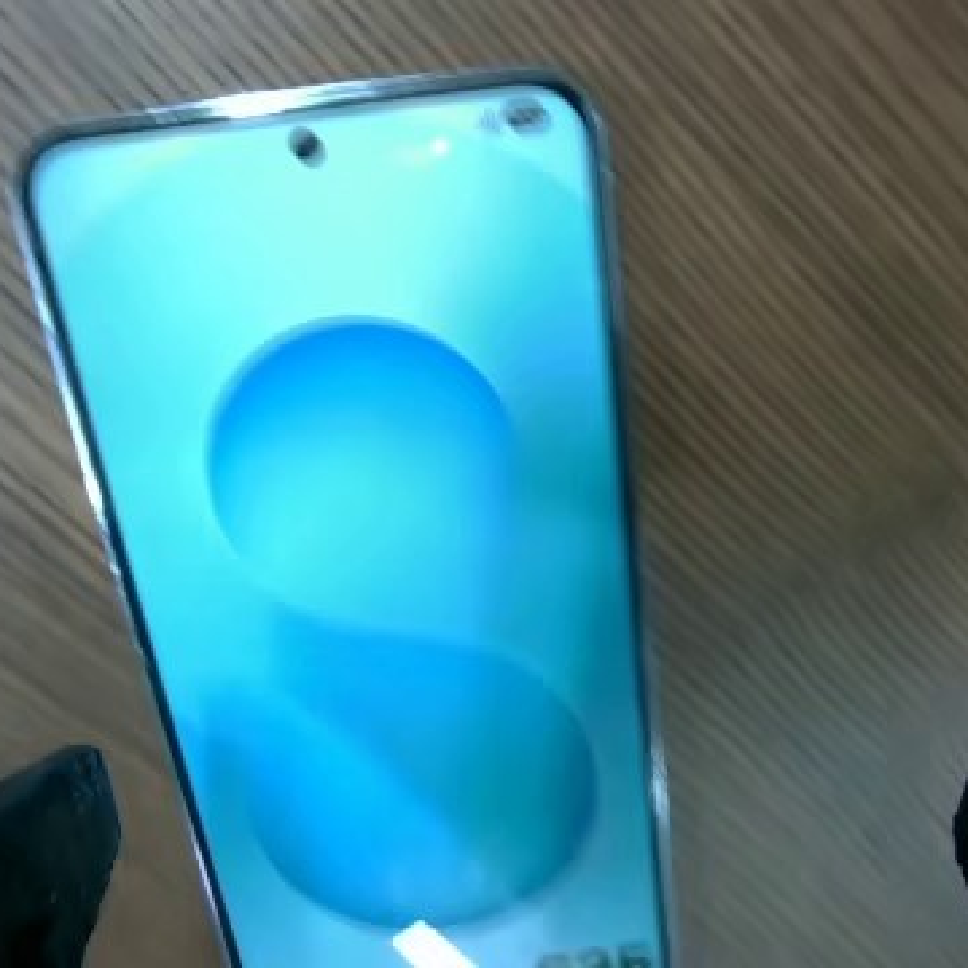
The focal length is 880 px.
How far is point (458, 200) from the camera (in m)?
0.110
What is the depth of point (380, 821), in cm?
13.1
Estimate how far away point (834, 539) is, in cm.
13.3
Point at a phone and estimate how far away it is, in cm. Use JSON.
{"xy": [318, 254], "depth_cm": 10.9}
